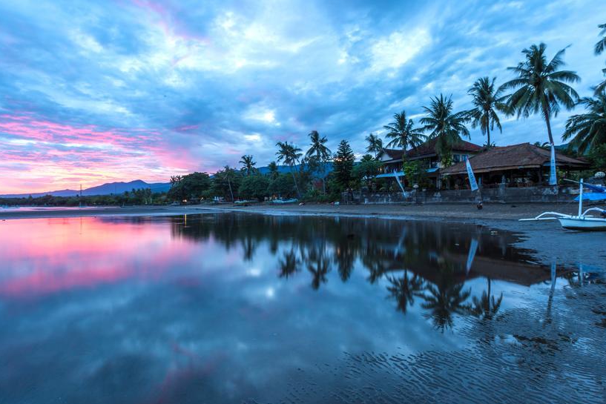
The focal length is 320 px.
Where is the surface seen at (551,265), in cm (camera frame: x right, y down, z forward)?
(650, 169, 884)

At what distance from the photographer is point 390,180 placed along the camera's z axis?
4895 cm

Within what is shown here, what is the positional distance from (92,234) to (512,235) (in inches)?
882

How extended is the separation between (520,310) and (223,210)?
60.3 m

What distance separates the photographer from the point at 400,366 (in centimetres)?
372

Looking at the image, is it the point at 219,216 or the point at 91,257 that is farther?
the point at 219,216

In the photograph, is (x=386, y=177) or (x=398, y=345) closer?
(x=398, y=345)

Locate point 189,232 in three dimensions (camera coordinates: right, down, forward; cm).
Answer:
(-720, 193, 1954)

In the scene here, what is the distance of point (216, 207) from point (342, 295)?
69.0m

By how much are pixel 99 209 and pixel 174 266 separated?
70860 mm

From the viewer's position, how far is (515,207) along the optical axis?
89.5 feet

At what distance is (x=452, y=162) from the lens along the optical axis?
43649mm

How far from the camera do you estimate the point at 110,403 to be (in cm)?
290

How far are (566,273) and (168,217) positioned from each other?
37.6 meters

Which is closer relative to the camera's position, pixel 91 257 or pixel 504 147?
pixel 91 257

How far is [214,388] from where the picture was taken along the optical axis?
10.6 feet

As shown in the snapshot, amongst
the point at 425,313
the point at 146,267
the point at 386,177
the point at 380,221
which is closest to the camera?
the point at 425,313

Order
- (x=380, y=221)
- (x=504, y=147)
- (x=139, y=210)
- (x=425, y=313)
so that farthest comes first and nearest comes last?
(x=139, y=210), (x=504, y=147), (x=380, y=221), (x=425, y=313)

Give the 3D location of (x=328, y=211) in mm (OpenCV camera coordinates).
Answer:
(3048, 1259, 40468)

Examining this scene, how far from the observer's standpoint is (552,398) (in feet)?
10.1

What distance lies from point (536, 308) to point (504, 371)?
2.72 m

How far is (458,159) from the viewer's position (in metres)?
47.7

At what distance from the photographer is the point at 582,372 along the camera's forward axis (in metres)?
3.57
